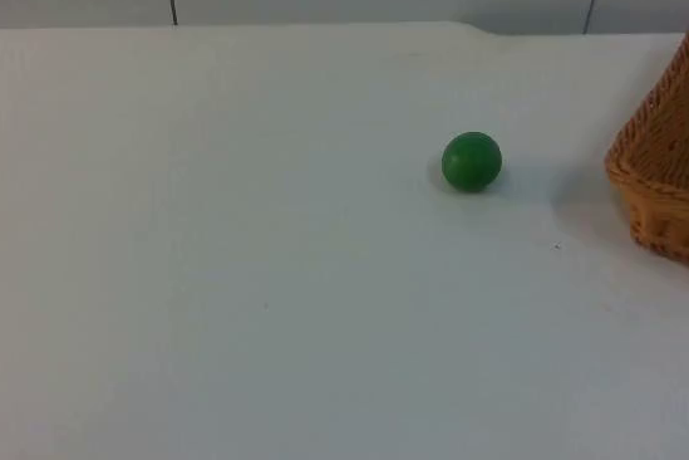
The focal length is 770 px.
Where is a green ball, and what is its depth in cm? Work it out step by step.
Position in the image: (471, 161)
Edge pixels: (441, 162), (501, 162)
Size in the image = 501 − 441 = 60 px
True size ≈ 4.4 cm
Depth = focal length × true size ÷ size in the image = 770 × 4.4 ÷ 60 = 56.5 cm
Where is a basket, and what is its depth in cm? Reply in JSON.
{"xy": [665, 166], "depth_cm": 58.1}
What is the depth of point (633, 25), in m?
0.767
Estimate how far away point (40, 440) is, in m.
0.449
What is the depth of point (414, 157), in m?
0.620
